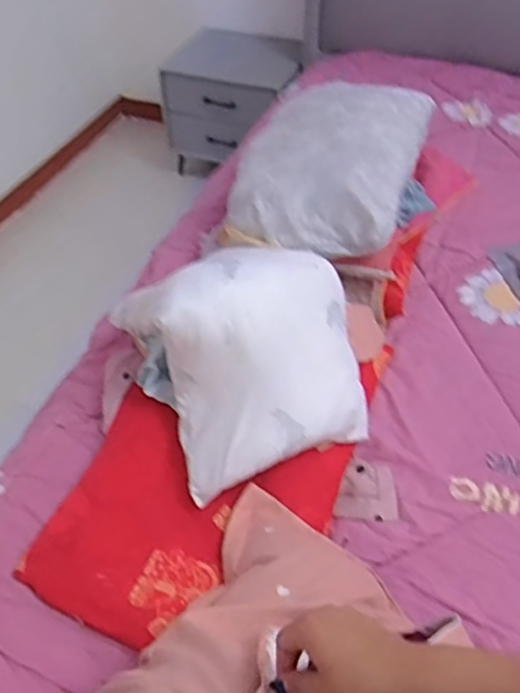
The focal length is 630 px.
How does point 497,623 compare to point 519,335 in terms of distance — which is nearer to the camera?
point 497,623

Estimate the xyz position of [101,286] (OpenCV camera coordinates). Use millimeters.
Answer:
(-563, -213, 2228)

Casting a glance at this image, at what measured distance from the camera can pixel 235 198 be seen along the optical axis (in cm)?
125.7

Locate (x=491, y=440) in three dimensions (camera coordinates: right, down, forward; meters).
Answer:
(0.391, 0.159, 1.060)

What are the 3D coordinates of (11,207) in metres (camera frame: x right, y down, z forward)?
(-0.904, -0.505, 2.289)

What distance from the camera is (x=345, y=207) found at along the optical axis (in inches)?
45.40

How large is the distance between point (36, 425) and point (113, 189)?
1.409m

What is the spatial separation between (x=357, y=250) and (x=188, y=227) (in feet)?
1.694

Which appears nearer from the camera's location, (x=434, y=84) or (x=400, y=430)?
(x=400, y=430)

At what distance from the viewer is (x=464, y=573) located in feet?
2.952

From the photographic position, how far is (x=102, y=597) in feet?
2.765

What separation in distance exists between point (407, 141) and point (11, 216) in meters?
1.526

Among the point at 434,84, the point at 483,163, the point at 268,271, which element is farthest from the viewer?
the point at 434,84

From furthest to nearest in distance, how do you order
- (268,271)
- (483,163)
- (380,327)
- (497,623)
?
(483,163) → (380,327) → (268,271) → (497,623)

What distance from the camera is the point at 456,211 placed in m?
1.530

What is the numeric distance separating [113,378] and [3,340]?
1121 mm

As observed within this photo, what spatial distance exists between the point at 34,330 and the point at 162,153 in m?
0.832

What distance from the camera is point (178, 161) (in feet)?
7.922

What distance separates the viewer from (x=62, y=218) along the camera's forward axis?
2.193 m

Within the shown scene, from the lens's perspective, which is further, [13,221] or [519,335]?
[13,221]

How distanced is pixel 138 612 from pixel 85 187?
177.0cm

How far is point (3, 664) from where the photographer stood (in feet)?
2.754

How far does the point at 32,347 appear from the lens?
210.7 centimetres
